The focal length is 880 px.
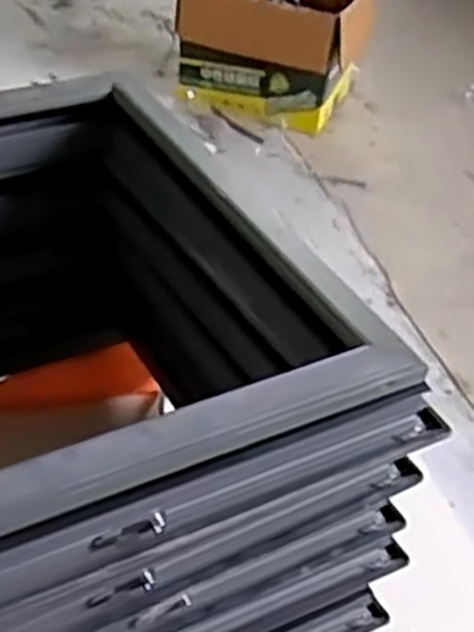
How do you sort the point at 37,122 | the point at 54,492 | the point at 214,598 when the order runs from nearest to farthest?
the point at 54,492 → the point at 214,598 → the point at 37,122

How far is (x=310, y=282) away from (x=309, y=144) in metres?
1.158

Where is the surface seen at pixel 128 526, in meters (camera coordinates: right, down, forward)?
(-0.073, 0.143, 0.587)

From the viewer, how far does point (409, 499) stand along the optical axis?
1173 millimetres

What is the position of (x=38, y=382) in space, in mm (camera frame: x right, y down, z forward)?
(-266, 88, 1168)

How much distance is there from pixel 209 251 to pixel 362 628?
1.406 ft

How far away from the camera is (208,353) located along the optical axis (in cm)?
97.2

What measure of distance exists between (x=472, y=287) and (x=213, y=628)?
3.093 feet

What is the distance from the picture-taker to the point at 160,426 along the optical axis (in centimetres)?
59.1

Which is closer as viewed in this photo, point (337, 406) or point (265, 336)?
point (337, 406)

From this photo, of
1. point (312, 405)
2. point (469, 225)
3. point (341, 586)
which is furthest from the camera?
point (469, 225)

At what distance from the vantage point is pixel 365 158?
1.837 meters

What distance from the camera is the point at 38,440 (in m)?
1.164

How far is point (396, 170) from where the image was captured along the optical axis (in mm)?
1811

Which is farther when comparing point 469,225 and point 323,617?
point 469,225

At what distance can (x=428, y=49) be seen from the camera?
2.345 metres

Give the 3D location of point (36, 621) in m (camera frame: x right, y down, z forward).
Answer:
(-0.144, 0.219, 0.609)

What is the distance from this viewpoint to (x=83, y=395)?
1188mm

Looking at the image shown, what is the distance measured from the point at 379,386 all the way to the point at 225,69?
1.325 meters

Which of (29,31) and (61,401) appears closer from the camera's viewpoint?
(61,401)

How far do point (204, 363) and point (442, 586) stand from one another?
0.412 metres

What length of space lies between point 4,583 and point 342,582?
1.424 ft

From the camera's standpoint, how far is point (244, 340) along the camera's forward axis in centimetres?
86.5
